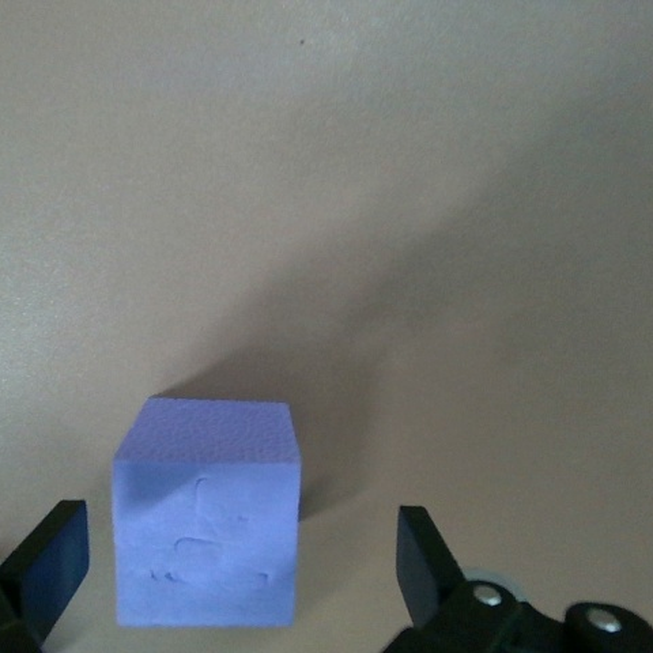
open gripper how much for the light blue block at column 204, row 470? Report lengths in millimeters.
About 57 mm.

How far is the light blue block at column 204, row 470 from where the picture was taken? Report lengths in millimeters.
Maybe 163 mm.

